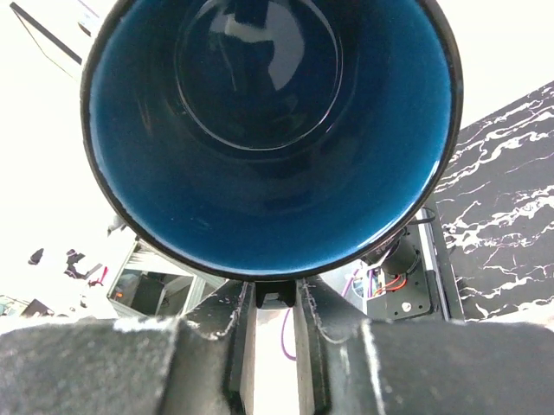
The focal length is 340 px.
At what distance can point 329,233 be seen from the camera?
11.8 cm

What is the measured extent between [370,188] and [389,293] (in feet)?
1.575

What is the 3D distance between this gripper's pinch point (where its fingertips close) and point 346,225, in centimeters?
4.3

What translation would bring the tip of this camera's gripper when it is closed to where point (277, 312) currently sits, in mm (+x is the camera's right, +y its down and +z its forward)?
(-5, 201, 588)

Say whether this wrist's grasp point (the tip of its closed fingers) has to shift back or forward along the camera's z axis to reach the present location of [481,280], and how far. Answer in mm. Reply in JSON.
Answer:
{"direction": "forward", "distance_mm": 316}

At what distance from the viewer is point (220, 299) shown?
0.089 m

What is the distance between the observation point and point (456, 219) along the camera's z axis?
1.804 ft

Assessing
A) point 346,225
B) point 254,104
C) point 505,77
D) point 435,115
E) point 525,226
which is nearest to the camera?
point 435,115

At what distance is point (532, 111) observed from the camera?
561mm

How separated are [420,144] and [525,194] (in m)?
0.499

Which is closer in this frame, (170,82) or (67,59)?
(170,82)

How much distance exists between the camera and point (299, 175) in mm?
145

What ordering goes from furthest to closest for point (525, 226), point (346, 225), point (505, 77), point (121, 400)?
point (505, 77), point (525, 226), point (346, 225), point (121, 400)

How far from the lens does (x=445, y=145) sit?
93 millimetres

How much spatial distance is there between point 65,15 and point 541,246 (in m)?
0.855

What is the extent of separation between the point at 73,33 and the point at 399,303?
2.462ft

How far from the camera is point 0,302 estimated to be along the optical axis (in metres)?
1.986

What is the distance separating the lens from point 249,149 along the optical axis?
0.505 feet

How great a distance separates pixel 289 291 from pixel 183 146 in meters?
0.069

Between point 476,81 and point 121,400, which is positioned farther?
point 476,81

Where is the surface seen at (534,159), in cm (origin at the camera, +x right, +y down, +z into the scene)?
(38.7, -7.9, 51.1)

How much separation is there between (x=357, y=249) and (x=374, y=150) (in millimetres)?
38

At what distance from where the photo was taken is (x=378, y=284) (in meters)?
0.584

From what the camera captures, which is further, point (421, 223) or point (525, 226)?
point (421, 223)

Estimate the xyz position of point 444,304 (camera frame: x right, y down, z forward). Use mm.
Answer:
(235, 134, 482)

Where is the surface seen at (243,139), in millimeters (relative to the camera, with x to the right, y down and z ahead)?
(-17, -32, 152)

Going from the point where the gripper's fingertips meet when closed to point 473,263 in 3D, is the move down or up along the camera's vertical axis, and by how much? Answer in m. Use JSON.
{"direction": "down", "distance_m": 0.056}
